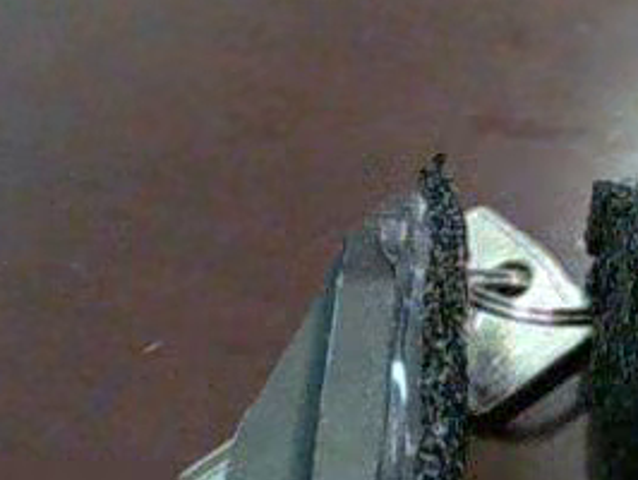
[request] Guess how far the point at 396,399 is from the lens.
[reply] 7.7 centimeters
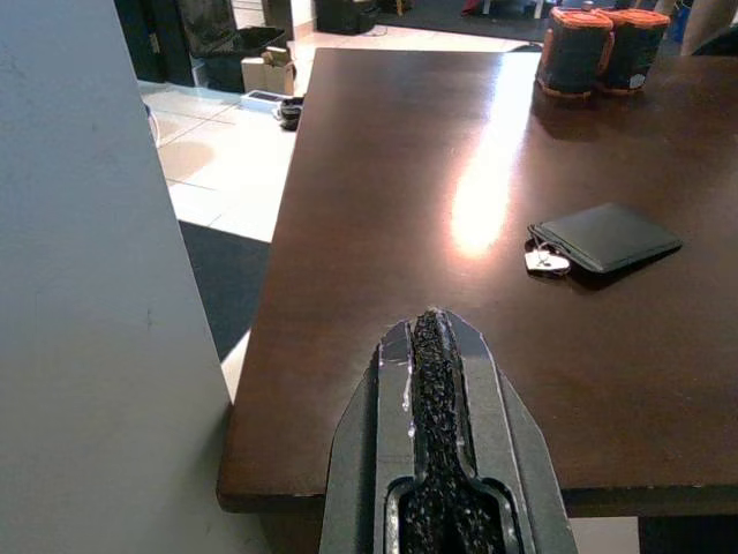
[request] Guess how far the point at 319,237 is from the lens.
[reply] 34.6 centimeters
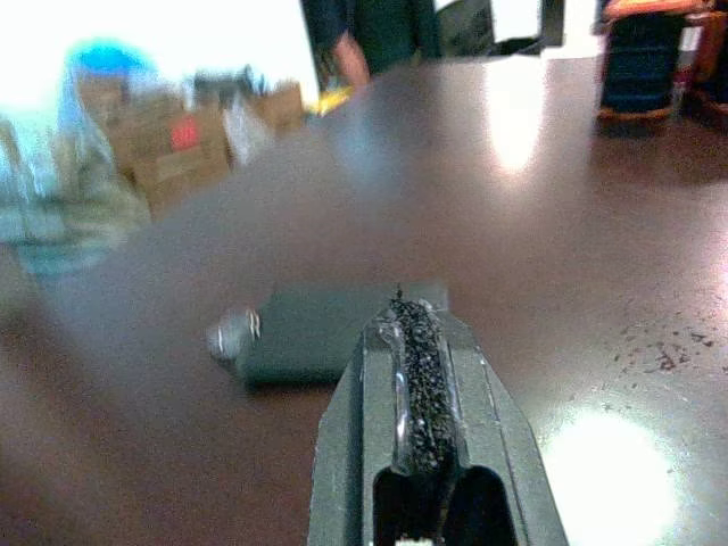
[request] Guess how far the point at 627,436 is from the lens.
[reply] 16.4 centimeters
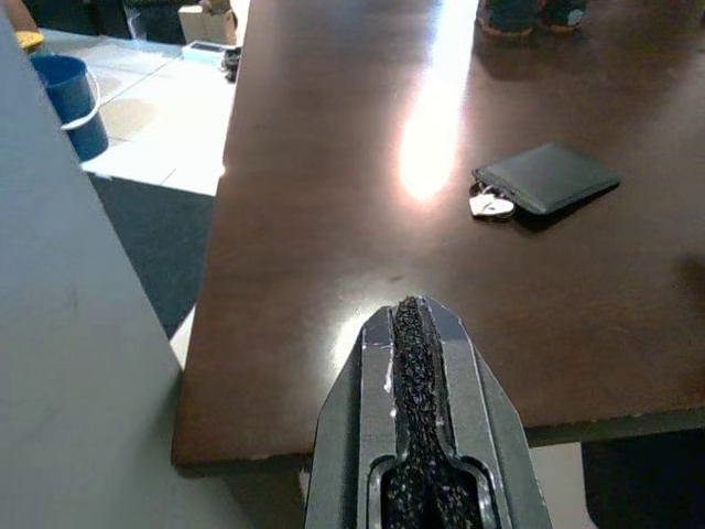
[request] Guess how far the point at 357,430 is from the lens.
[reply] 7.0 centimeters
